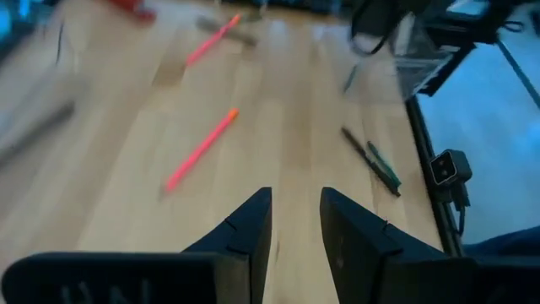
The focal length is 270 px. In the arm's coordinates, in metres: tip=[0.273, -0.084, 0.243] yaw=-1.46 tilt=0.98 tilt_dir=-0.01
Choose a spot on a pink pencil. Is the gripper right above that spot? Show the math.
Pink pencil: at (188, 164)
Spot straight below the gripper: (244, 297)
Error right in the image: about -0.092 m
Error up in the image: about 0.173 m
Image right, in the arm's axes = (cos(yaw), sin(yaw)) = (cos(-1.46), sin(-1.46)) = (0.111, -0.994)
Image up, in the arm's axes = (-sin(yaw), cos(yaw)) = (0.994, 0.111)
Move = error right * image right + error up * image up = -0.092 * (0.111, -0.994) + 0.173 * (0.994, 0.111) = (0.162, 0.111) m
Target = tip + move = (0.273, -0.084) + (0.162, 0.111) = (0.435, 0.027) m
Distance to move = sqrt(0.162^2 + 0.111^2) = 0.196 m
Lined up (within 0.02 m)? 0.196 >= 0.02, so no
